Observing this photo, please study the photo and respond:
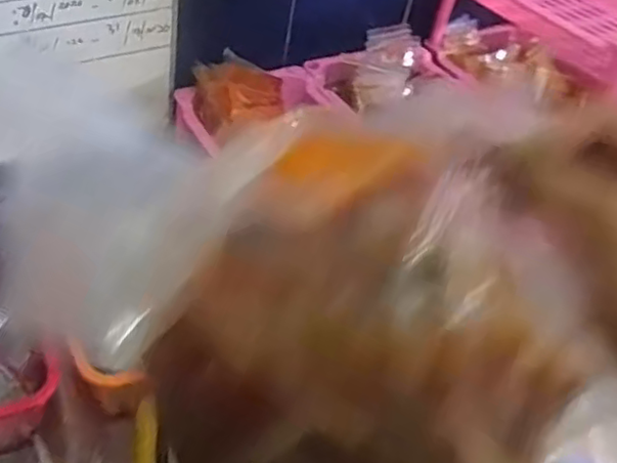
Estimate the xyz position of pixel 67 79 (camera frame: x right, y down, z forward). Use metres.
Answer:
(-0.287, -0.182, 0.718)

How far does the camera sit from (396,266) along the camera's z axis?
0.27 meters

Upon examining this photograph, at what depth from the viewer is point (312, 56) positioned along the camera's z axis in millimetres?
941

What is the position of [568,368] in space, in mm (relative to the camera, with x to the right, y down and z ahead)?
(89, 46, 272)

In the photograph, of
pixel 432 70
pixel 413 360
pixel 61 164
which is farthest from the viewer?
pixel 432 70

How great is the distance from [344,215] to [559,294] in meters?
0.08

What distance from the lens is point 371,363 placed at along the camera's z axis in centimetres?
26.5

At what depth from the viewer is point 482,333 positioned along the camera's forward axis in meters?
0.26

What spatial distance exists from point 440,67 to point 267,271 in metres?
0.80

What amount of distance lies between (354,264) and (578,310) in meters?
0.08

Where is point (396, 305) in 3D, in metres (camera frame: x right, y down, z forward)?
(0.030, 0.026, 0.264)

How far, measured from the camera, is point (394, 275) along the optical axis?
266 mm

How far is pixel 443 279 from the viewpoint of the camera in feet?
0.86

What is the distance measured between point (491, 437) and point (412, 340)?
0.165 ft

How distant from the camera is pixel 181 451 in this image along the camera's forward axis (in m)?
0.29

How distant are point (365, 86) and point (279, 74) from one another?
133 mm

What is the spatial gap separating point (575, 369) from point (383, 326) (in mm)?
68

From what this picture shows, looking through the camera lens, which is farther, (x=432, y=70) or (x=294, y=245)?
(x=432, y=70)

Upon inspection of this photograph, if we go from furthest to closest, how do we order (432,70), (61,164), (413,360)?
1. (432,70)
2. (61,164)
3. (413,360)

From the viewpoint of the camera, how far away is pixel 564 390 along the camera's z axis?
10.86 inches

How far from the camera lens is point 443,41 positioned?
1.02 m
